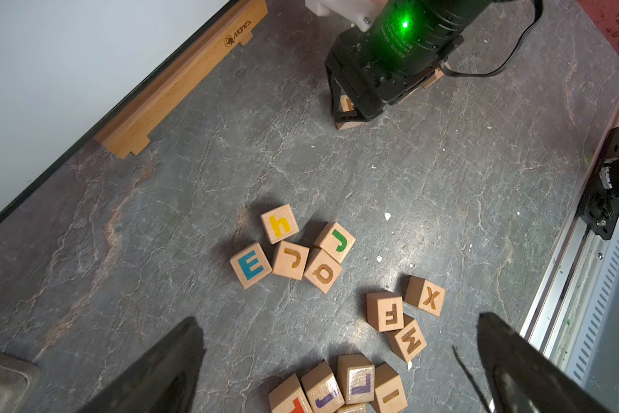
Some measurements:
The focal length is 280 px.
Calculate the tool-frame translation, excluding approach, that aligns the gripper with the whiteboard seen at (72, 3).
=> left by 16.8 centimeters; up by 9.7 centimeters
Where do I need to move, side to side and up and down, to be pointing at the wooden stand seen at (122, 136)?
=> left by 17.1 centimeters; up by 1.1 centimeters
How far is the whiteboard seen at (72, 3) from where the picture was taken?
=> approximately 17.6 centimeters
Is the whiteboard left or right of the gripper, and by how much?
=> left by 16.8 centimeters
